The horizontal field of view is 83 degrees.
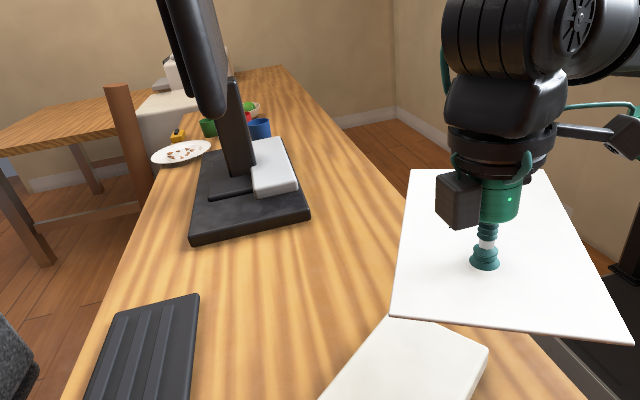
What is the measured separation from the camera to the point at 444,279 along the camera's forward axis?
30.7cm

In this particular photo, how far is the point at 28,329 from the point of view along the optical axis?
172.9cm

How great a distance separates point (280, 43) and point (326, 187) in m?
2.539

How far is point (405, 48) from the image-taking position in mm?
3127

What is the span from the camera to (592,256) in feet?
5.368

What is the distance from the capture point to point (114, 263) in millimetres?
2110

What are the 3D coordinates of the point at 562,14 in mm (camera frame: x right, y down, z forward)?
(125, -96, 186)

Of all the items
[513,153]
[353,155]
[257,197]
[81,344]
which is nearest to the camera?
[513,153]

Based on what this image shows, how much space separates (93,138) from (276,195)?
149.6 cm

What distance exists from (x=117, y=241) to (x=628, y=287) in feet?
8.426

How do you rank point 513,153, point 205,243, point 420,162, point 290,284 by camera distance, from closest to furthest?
point 513,153, point 290,284, point 205,243, point 420,162

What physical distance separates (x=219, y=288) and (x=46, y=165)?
3354 millimetres

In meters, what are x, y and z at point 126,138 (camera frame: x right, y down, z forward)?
(-0.966, -0.307, 1.802)

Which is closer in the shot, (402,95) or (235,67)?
(235,67)

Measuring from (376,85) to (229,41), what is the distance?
4.573ft

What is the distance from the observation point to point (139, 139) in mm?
1842

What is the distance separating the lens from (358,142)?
323.2 cm

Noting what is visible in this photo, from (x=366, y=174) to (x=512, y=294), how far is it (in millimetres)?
742

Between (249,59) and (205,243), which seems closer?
(205,243)

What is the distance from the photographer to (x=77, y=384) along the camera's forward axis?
539mm

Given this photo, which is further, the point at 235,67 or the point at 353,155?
the point at 235,67

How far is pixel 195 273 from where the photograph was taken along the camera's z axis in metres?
0.731

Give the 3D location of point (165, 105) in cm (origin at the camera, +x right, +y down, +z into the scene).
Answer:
(-84.9, -51.9, 198.4)
